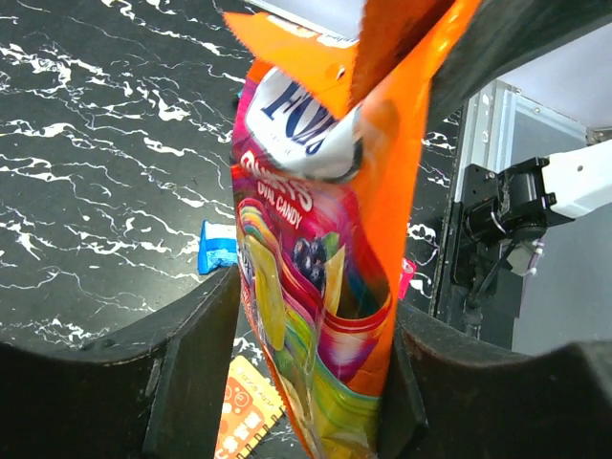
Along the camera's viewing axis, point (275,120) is 12 centimeters out.
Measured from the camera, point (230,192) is 48 centimeters away.
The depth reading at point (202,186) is 48 centimeters.
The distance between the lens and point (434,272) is 52 centimeters.
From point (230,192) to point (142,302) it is 17 centimeters.
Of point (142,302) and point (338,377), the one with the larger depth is point (142,302).
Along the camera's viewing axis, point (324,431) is 11 centimeters out.
